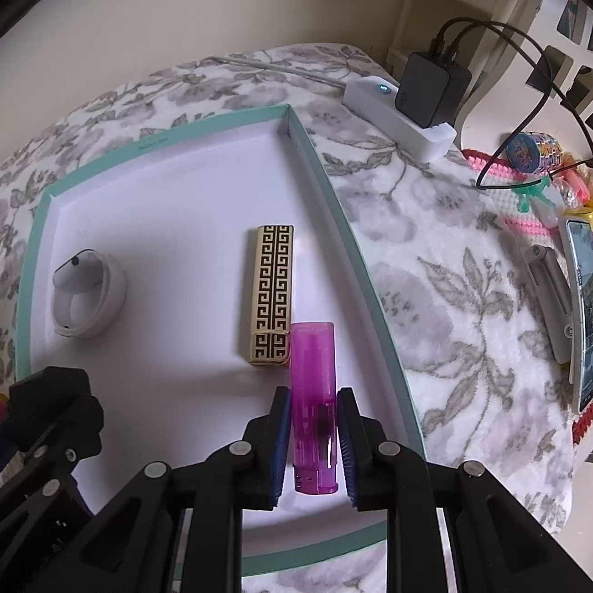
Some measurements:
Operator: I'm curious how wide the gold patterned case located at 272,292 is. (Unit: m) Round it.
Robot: 0.02 metres
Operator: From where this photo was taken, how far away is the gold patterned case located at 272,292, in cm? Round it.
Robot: 15 centimetres
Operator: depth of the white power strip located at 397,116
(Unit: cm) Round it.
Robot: 19 centimetres
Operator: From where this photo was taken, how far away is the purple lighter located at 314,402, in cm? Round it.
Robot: 11 centimetres
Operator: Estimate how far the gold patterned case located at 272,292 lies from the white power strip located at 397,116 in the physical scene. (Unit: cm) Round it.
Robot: 20 centimetres
